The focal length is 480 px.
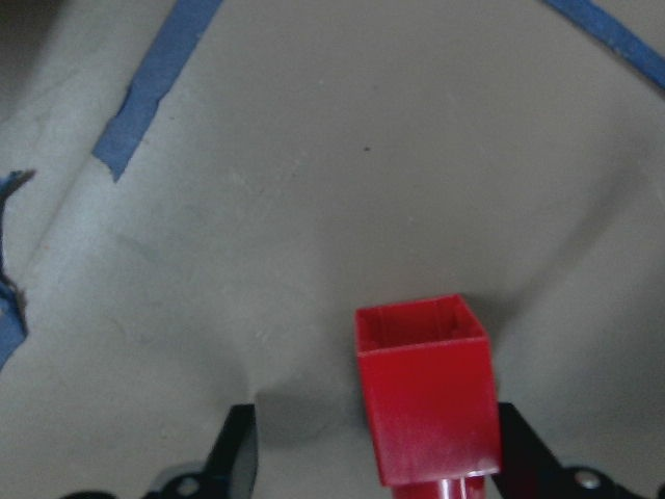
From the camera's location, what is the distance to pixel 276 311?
14.5 cm

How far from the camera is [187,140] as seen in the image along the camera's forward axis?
135 millimetres

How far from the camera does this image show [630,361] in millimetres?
145

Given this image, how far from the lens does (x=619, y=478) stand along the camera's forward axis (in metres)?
0.15

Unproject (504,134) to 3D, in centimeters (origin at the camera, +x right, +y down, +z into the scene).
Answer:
(4.6, -3.1, 13.2)

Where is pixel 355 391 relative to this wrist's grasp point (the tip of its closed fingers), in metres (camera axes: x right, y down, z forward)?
(-0.005, -0.014, -0.010)

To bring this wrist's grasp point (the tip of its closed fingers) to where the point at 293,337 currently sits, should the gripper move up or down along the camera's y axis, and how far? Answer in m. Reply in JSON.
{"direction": "up", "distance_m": 0.031}

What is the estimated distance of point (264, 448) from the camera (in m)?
0.15

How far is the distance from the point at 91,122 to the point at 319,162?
0.06 metres

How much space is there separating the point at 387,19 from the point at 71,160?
0.313 ft

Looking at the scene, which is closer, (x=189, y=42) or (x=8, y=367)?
(x=189, y=42)

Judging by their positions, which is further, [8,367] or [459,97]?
[8,367]

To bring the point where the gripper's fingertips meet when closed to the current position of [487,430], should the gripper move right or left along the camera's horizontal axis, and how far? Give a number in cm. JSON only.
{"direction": "right", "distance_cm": 2.5}

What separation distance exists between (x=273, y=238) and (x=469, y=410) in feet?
0.23

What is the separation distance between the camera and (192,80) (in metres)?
0.13

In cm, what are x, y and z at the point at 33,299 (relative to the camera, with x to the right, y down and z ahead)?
(-9.1, 1.5, 14.6)

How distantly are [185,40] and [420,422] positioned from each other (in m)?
0.12

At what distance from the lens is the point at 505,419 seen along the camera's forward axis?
5.46 inches

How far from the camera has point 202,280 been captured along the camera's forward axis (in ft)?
0.47

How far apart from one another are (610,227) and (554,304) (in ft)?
0.09

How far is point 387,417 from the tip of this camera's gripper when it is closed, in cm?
4.5

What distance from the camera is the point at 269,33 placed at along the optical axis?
12.8 cm

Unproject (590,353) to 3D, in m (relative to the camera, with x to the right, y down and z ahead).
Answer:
(0.077, 0.031, 0.145)

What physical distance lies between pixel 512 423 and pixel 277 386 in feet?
0.23

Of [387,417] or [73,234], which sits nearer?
[387,417]
